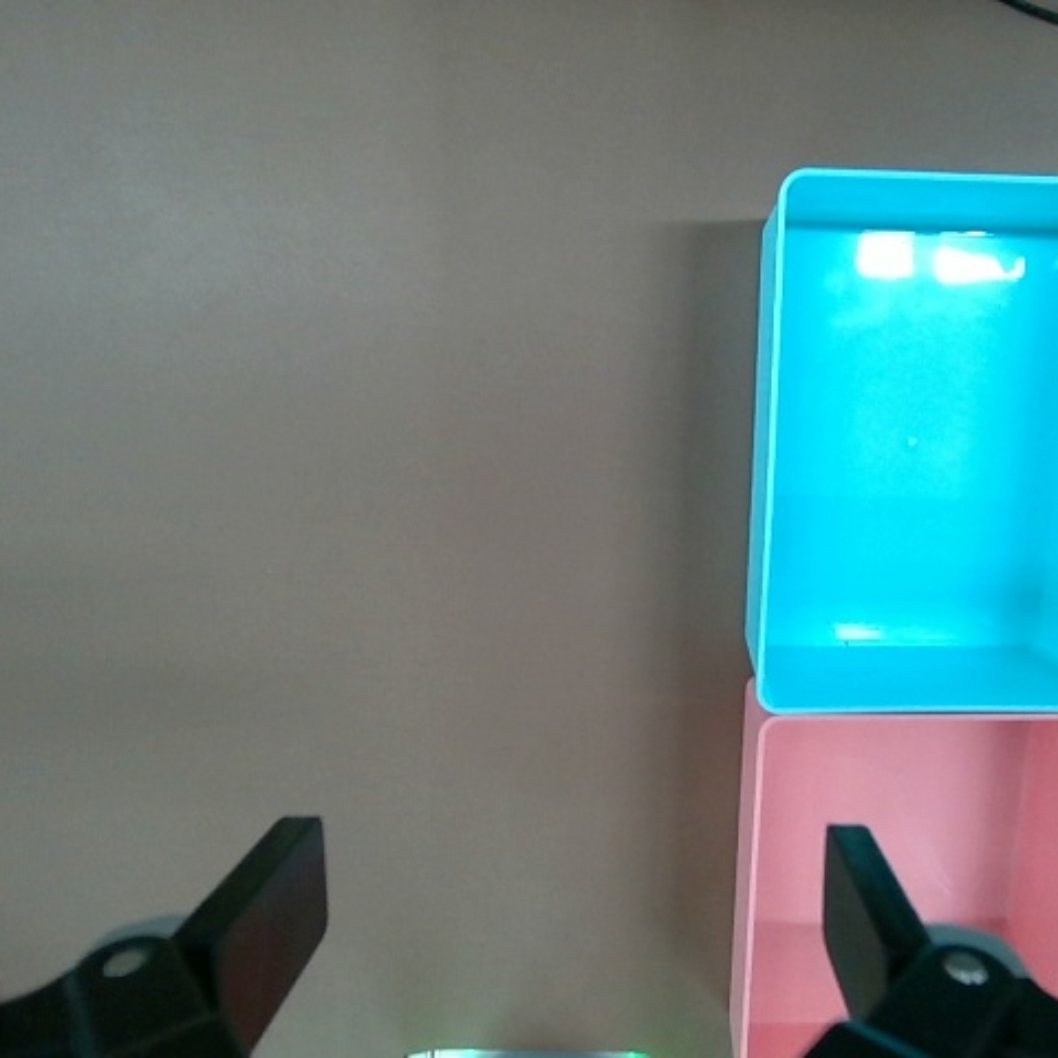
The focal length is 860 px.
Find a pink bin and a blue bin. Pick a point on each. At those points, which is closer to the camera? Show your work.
Pink bin: pixel (988, 810), depth ≈ 65.8 cm
Blue bin: pixel (964, 380), depth ≈ 59.8 cm
Compare the depths: 59.8 < 65.8
Answer: blue bin
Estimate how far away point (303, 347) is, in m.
0.575
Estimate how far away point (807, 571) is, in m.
0.620
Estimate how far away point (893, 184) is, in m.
0.493
